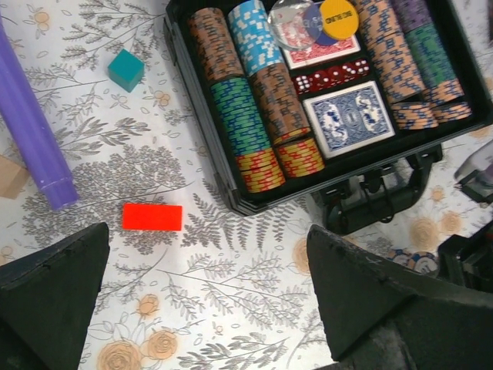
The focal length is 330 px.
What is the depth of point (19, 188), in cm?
29.6
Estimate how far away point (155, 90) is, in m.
0.339
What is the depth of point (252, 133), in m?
0.305
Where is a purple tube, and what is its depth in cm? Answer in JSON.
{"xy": [8, 92], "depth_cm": 28.1}
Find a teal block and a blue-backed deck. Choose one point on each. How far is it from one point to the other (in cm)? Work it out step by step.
Teal block: at (125, 69), depth: about 31.1 cm
Blue-backed deck: at (350, 116), depth: about 35.1 cm
Difference in the image plane: about 23.1 cm
Depth difference = 35.1 - 31.1 = 4.0 cm
Total distance = sqrt(difference in the image plane^2 + depth difference^2) = sqrt(23.1^2 + 4.0^2) = 23.4 cm
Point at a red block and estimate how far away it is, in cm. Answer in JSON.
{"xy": [151, 216], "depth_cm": 30.6}
